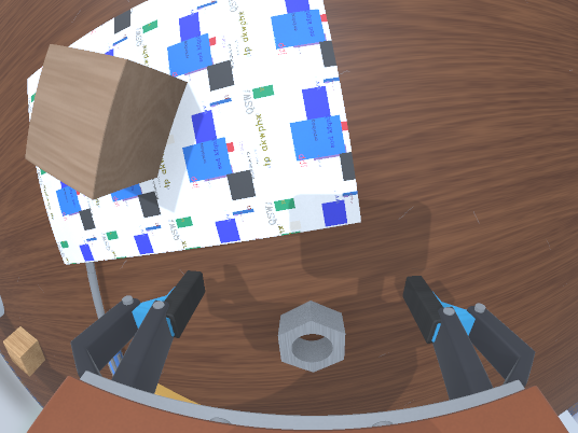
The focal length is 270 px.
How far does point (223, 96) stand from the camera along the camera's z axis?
0.367 ft

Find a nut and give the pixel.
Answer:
(312,350)

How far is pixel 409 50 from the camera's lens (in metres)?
0.12

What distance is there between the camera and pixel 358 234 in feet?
0.48

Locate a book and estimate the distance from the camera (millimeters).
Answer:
(228, 123), 115 millimeters

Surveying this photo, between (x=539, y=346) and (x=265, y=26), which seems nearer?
(x=265, y=26)

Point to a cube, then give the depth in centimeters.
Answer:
(100, 120), 7.0 centimeters

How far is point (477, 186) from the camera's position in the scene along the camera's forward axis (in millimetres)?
134

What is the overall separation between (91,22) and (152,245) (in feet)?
0.52

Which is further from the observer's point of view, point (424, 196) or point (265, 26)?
point (424, 196)

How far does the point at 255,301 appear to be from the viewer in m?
0.16

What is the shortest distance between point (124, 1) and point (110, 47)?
0.05m

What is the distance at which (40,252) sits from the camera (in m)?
0.17

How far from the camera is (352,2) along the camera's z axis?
0.361 feet

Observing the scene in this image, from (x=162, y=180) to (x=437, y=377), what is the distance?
0.25m

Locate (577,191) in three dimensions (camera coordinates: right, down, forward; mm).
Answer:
(224, -18, 126)

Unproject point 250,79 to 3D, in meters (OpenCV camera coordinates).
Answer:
(-0.018, -0.060, 0.109)

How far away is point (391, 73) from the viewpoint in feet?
0.40

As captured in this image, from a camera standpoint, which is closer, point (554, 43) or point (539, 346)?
point (554, 43)

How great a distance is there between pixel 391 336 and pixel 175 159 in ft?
0.57
